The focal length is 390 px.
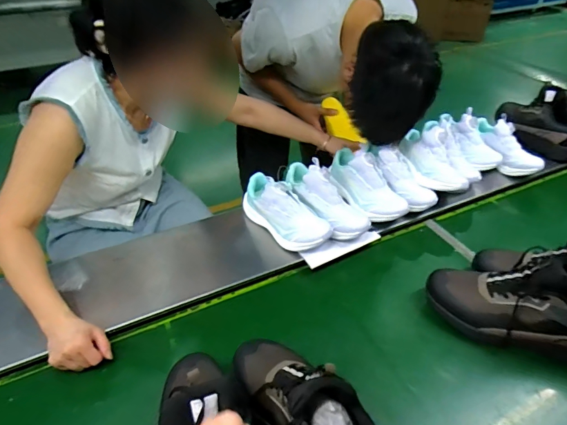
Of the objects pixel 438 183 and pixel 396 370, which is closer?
pixel 396 370

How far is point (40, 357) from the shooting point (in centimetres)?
67.5

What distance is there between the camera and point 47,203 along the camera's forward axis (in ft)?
2.45

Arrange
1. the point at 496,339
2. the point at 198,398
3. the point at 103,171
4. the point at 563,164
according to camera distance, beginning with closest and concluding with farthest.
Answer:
1. the point at 198,398
2. the point at 496,339
3. the point at 103,171
4. the point at 563,164

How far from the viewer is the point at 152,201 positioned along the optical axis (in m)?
1.03

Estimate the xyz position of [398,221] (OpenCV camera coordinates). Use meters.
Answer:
(0.279, 0.023, 0.933)

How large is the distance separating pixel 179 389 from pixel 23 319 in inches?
14.57

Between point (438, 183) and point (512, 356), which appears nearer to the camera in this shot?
point (512, 356)

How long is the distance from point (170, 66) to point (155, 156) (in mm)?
210

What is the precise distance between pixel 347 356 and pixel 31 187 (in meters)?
0.65

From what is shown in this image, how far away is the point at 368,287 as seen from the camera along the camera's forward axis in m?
0.83

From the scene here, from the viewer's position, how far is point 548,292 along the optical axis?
2.044ft

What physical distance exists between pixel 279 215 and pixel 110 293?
15.82 inches

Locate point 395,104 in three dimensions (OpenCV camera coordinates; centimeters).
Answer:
(24.5, -23.6, 84.3)

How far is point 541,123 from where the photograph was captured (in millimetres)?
1132

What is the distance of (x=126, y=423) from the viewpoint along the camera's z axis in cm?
60.3

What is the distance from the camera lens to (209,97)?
1000 mm

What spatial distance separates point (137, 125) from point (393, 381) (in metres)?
0.72

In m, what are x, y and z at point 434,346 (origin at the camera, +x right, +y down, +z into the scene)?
(0.277, 0.245, 0.707)

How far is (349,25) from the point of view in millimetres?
908

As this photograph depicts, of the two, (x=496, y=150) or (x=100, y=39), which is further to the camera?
(x=496, y=150)

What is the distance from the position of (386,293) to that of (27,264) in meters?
0.70

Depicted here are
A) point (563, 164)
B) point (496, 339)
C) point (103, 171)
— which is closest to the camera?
point (496, 339)
